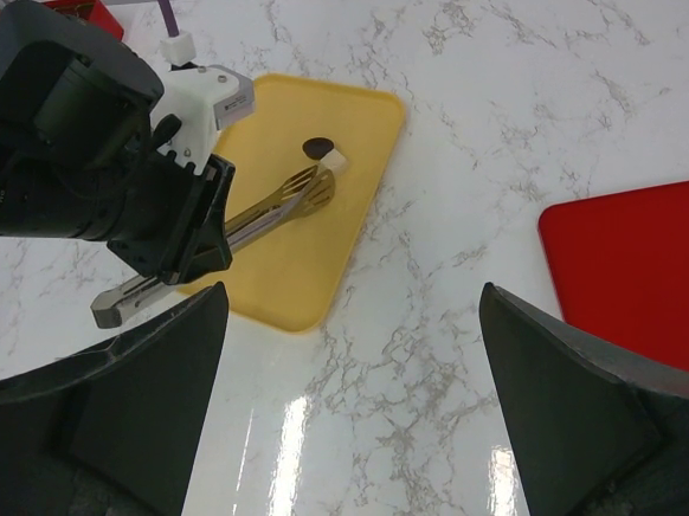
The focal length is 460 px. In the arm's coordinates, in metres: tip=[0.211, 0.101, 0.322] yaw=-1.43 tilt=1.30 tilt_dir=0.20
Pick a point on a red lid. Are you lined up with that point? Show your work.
Red lid: pixel (644, 260)
Where the gripper would land if lowered straight down: (426, 392)
Gap right in the image: about 0.211 m
Gap up in the image: about 0.108 m
Image right, in the arm's axes = (cos(yaw), sin(yaw)) = (cos(-1.43), sin(-1.43)) = (0.140, -0.990)
Image up, in the arm's axes = (-sin(yaw), cos(yaw)) = (0.990, 0.140)
Move = gap right * image right + gap up * image up = 0.211 * (0.140, -0.990) + 0.108 * (0.990, 0.140) = (0.136, -0.194) m
New position = tip + move = (0.211, 0.101) + (0.136, -0.194) = (0.347, -0.093) m
Length of the move = sqrt(0.136^2 + (-0.194)^2) = 0.237 m
Lined up (within 0.02 m)? 0.237 >= 0.02, so no
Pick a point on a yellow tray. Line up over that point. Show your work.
Yellow tray: pixel (281, 279)
Where the gripper would land if lowered straight down: (426, 392)
Gap right in the image: about -0.147 m
Gap up in the image: about 0.120 m
Image right, in the arm's axes = (cos(yaw), sin(yaw)) = (cos(-1.43), sin(-1.43)) = (0.140, -0.990)
Image up, in the arm's axes = (-sin(yaw), cos(yaw)) = (0.990, 0.140)
Move = gap right * image right + gap up * image up = -0.147 * (0.140, -0.990) + 0.120 * (0.990, 0.140) = (0.098, 0.162) m
New position = tip + move = (0.211, 0.101) + (0.098, 0.162) = (0.309, 0.263) m
Length of the move = sqrt(0.098^2 + 0.162^2) = 0.189 m
Already lined up (within 0.02 m)? 0.189 >= 0.02, so no
